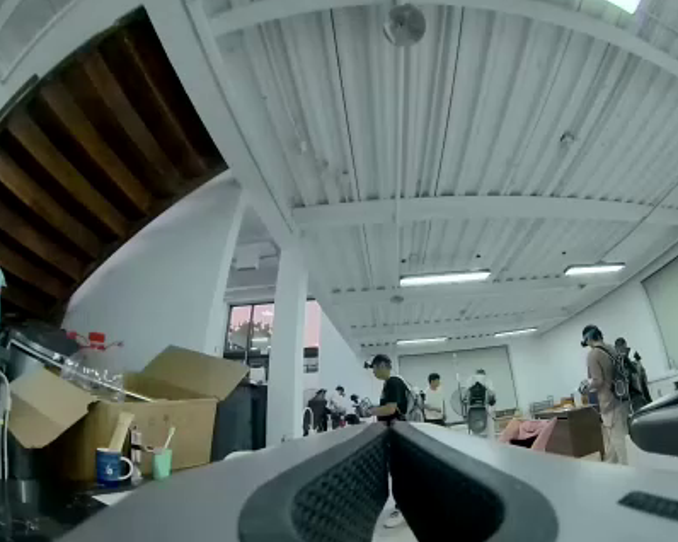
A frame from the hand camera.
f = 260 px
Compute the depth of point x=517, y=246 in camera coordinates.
roughly 286 cm

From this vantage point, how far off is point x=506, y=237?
roughly 273 cm

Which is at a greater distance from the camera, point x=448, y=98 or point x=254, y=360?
point x=254, y=360

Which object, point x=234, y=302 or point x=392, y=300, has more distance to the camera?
point x=234, y=302

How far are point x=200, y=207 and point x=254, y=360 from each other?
roughly 576 cm

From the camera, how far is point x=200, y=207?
roughly 200 cm

